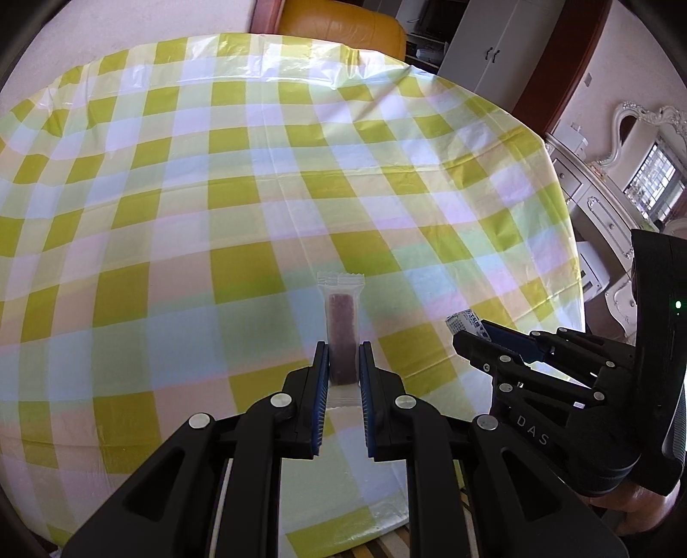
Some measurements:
[request] I'm trying to figure out if pixel (168, 426) or pixel (470, 208) is closer to the camera. Which?
[reply] pixel (168, 426)
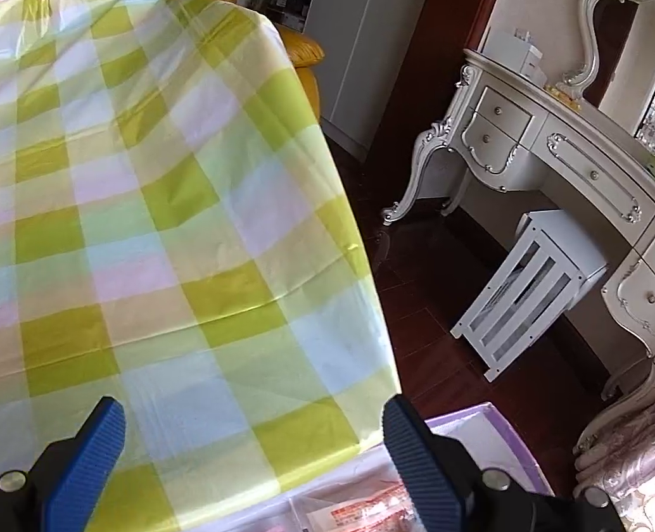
[request] I'm trying to figure out if pixel (457, 287) or pixel (22, 450) is closer to the camera. Which?
[reply] pixel (22, 450)
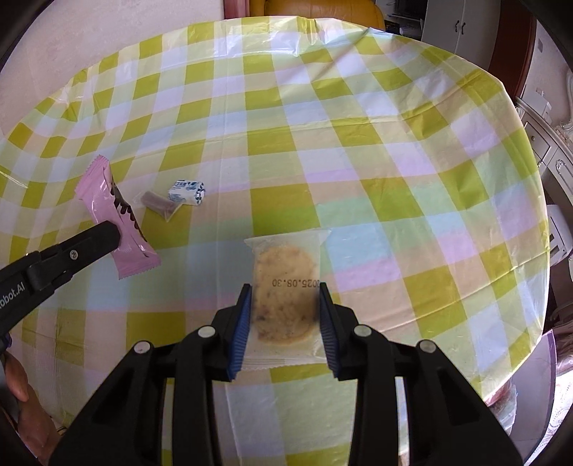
[request] I'm trying to figure out if pixel (394, 67) or pixel (351, 291) is closer to the camera. Which?
[reply] pixel (351, 291)
